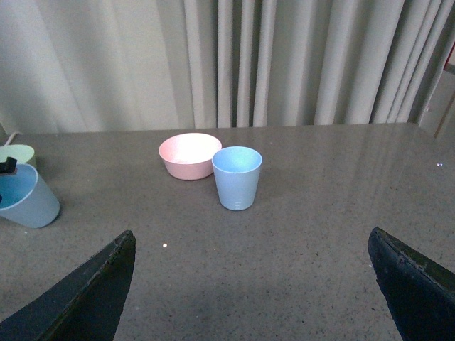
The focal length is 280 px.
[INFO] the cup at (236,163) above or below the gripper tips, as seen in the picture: Above.
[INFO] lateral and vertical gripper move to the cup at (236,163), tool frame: 0.5 cm to the right, then 15.0 cm down.
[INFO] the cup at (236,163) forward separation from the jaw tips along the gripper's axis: 33.8 cm.
